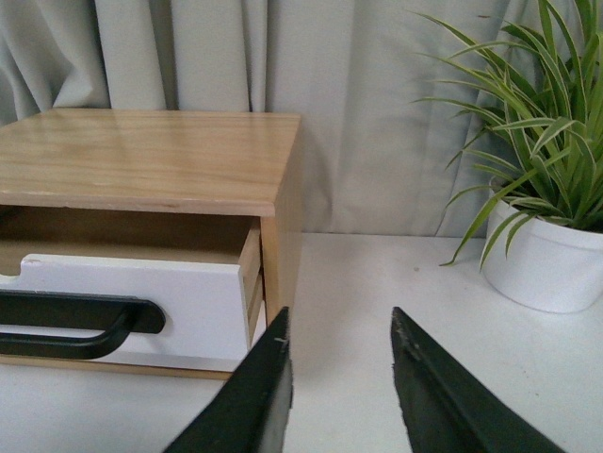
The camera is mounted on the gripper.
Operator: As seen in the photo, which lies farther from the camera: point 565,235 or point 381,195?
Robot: point 381,195
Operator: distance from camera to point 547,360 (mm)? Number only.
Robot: 418
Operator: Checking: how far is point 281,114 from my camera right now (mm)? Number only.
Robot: 503
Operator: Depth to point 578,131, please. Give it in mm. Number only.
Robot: 323
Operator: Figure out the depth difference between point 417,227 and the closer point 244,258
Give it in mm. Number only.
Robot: 362
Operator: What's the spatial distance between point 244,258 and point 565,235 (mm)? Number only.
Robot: 361
